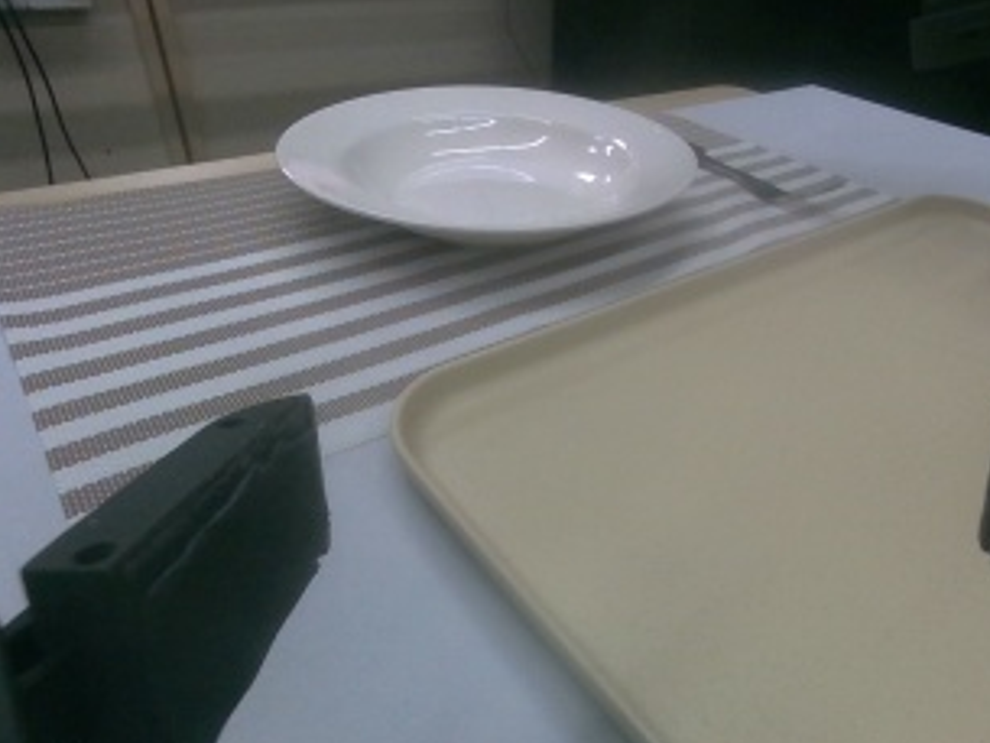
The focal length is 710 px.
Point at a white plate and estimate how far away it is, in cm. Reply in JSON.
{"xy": [472, 163], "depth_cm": 41.9}
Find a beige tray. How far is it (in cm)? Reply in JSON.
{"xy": [702, 462], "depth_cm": 23.0}
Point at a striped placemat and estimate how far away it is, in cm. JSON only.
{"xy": [199, 300], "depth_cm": 29.1}
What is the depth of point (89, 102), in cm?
122.8
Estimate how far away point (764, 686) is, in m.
0.168
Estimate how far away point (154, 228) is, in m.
0.339
